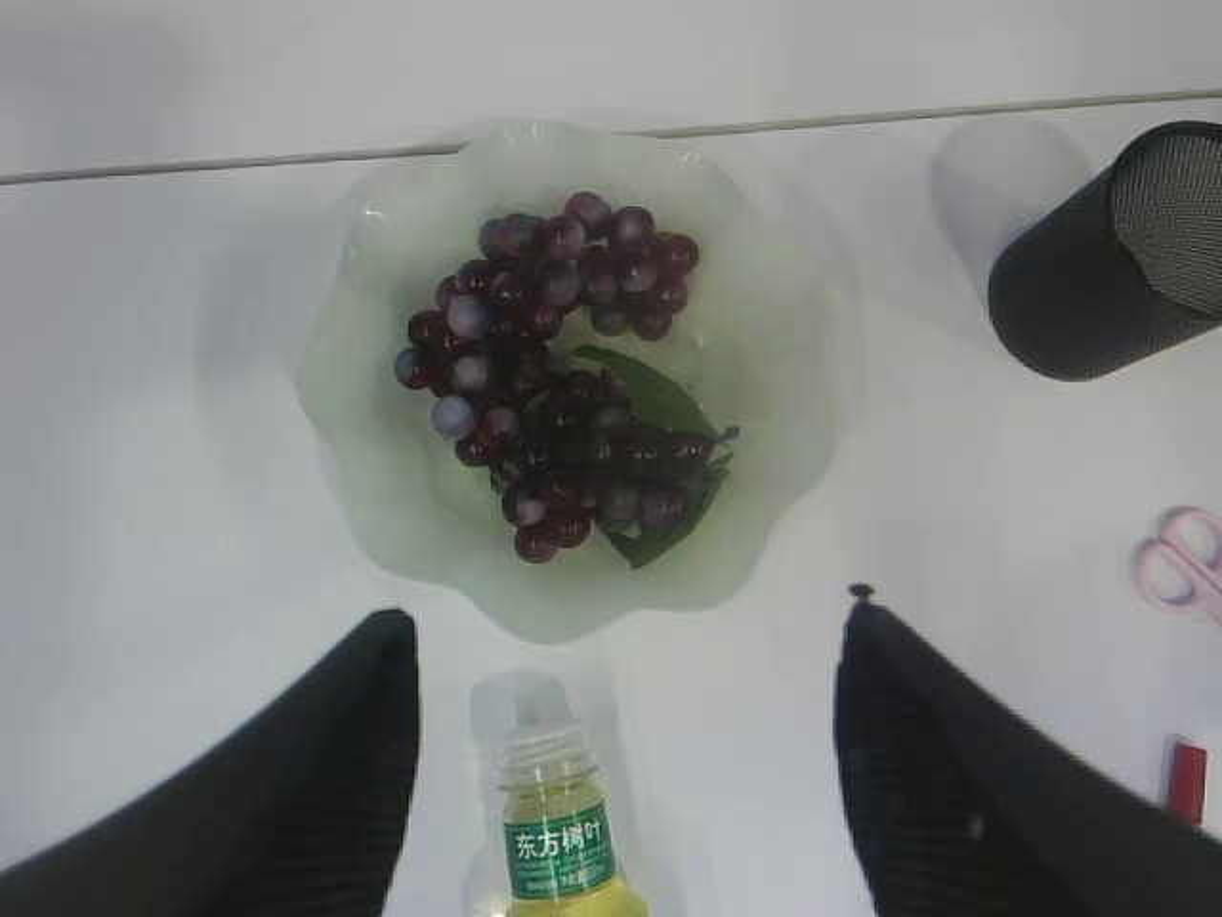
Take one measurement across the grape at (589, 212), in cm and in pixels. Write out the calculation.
Physical size ≈ 1.9 cm
Endpoints: (573, 196), (607, 230)
Apparent size = √((607 - 573)² + (230 - 196)²) = 48 px
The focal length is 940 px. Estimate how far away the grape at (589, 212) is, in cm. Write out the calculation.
Depth = focal length · physical size / apparent size = 940 · 1.9 / 48 = 37.2 cm
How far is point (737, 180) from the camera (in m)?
0.462
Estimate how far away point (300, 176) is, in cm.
44.5
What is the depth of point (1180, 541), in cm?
44.4
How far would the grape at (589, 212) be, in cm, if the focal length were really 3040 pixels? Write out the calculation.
Depth = focal length · physical size / apparent size = 3040 · 1.9 / 48 = 120.3 cm
